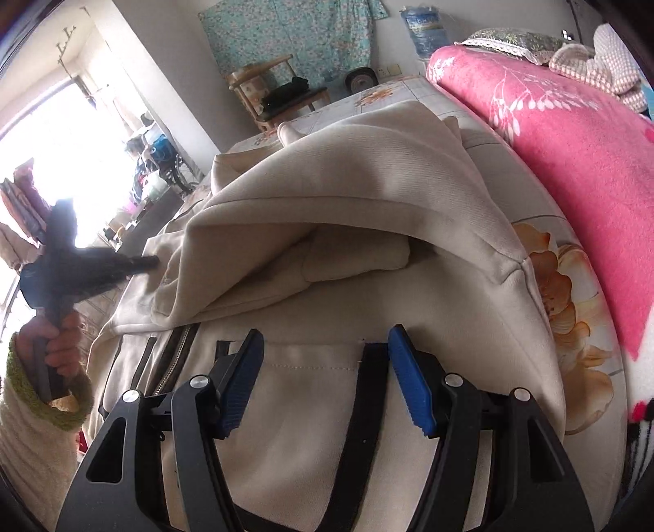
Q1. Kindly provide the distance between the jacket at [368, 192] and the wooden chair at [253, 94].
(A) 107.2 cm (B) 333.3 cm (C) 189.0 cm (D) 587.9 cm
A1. C

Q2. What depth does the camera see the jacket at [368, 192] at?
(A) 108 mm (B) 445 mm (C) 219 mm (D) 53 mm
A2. A

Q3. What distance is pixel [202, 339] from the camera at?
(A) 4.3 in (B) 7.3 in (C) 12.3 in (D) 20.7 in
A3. B

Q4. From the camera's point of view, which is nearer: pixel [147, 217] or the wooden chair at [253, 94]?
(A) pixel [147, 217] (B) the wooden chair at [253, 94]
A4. A

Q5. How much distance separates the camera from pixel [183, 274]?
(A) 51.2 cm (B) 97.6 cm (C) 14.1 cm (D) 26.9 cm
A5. C

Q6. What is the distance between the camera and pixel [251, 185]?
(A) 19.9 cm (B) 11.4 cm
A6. B

